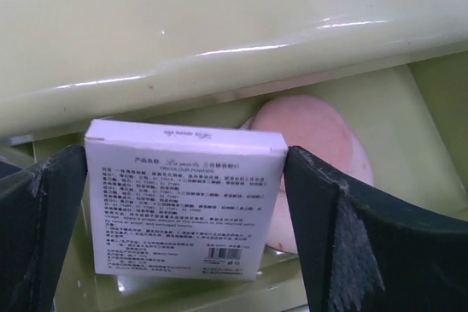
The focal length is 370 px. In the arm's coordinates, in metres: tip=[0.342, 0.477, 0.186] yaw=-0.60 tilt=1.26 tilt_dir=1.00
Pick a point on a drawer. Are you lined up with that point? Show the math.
Drawer: at (419, 108)
Where the gripper would land if lowered straight down: (183, 154)
Gap right in the image ≈ 0.142 m
Gap up in the image ≈ 0.049 m
Image right, in the arm's axes = (cos(yaw), sin(yaw)) = (cos(-0.60), sin(-0.60)) = (0.825, -0.565)
Image up, in the arm's axes = (-sin(yaw), cos(yaw)) = (0.565, 0.825)
Move = gap right × image right + gap up × image up = 0.142 × (0.825, -0.565) + 0.049 × (0.565, 0.825) = (0.145, -0.040) m
Goal = tip + move = (0.342, 0.477) + (0.145, -0.040) = (0.487, 0.437) m
Length of the move = √(0.145² + (-0.040)²) = 0.150 m
Lined up (within 0.02 m)? 0.150 ≥ 0.02, so no
